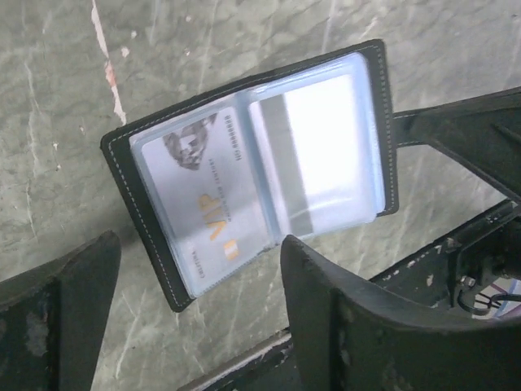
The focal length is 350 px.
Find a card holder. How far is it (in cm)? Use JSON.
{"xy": [259, 163], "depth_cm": 18.9}
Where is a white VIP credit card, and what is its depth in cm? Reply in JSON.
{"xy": [194, 154], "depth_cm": 17.3}
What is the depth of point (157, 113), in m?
0.17
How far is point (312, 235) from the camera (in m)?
0.21
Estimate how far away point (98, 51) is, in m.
0.15
